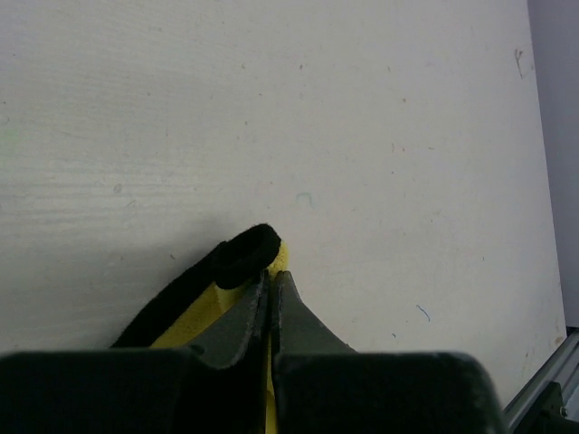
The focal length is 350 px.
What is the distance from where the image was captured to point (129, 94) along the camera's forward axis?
0.481 feet

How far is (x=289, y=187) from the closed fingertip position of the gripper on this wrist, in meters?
0.07

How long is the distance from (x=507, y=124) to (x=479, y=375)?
52.8cm

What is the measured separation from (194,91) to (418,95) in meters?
0.22

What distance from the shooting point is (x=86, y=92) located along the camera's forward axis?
13.6 centimetres

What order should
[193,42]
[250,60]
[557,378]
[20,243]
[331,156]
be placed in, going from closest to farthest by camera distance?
[20,243], [193,42], [250,60], [331,156], [557,378]

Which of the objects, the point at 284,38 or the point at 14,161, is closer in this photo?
the point at 14,161

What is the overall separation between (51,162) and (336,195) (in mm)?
152

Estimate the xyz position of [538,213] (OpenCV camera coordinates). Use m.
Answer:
(0.364, -0.009, 0.522)

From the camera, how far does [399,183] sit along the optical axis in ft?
0.91

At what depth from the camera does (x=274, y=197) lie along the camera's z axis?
7.60 inches

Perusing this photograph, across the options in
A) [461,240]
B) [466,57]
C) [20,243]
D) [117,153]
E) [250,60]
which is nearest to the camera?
[20,243]

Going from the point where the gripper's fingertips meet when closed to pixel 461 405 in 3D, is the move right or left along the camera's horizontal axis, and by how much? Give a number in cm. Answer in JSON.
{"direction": "right", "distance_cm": 2.3}

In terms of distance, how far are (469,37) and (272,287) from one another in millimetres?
421

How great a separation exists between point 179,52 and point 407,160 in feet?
0.64

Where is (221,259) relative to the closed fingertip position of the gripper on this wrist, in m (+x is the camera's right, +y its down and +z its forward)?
(-0.023, -0.007, 0.001)

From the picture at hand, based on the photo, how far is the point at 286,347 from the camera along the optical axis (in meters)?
0.07

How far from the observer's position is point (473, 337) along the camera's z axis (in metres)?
0.34

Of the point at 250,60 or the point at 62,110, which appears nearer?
the point at 62,110

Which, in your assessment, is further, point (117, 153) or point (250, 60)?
point (250, 60)

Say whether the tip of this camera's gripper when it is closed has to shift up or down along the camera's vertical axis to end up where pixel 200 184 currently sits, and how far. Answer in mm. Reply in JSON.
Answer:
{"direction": "up", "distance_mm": 41}

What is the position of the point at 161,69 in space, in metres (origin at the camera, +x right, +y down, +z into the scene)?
(-0.060, -0.068, 0.157)

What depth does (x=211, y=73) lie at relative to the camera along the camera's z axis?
17.3 centimetres

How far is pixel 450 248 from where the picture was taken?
12.75 inches

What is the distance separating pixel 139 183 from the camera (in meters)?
0.15

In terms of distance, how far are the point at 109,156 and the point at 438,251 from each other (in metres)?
0.27

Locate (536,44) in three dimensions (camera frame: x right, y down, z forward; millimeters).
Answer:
(427, -311, 619)
